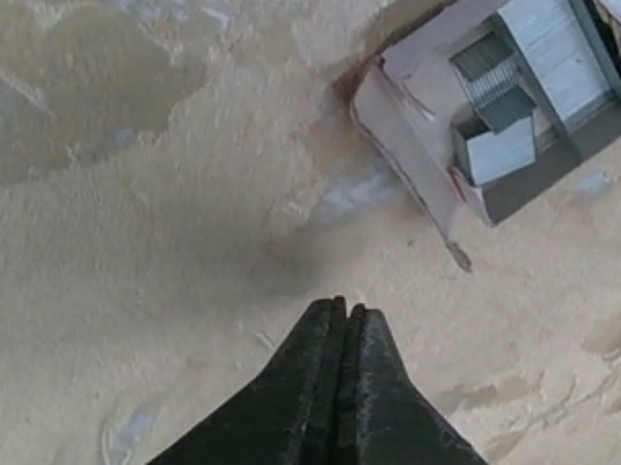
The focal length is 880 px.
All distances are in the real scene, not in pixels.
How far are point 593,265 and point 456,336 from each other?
3.3cm

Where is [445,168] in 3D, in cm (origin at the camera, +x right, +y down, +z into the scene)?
(2.4, -1.1, 15.2)

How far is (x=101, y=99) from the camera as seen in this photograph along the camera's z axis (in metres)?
0.126

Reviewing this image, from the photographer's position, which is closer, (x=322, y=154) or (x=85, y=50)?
(x=85, y=50)

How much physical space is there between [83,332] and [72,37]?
2.14 inches

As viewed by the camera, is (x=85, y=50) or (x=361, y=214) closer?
(x=85, y=50)

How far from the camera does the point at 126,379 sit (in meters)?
0.162

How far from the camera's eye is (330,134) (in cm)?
14.1

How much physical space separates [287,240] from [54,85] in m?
0.048

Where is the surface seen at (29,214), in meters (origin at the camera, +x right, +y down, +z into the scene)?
(-0.041, -0.003, 0.135)

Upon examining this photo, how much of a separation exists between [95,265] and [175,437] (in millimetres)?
48

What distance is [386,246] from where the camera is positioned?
0.161 metres

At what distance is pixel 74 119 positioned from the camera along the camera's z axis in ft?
0.416

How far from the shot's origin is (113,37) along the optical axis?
0.121 m

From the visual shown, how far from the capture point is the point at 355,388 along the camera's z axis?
0.104 meters

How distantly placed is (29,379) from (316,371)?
0.217 ft

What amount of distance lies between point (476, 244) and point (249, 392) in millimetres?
75

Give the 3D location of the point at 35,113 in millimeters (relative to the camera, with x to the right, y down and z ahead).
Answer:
(-38, -17, 125)

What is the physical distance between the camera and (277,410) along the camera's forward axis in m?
0.097

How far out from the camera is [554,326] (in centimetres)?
19.1
